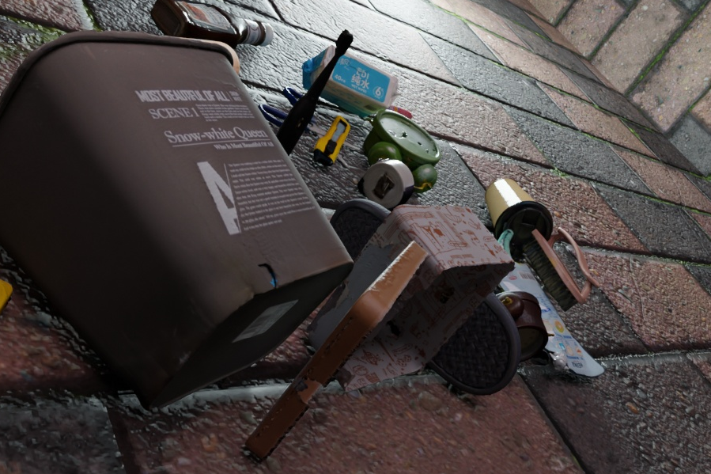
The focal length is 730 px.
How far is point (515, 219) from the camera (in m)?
1.097
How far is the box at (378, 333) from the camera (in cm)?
63.4
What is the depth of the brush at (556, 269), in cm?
103.8
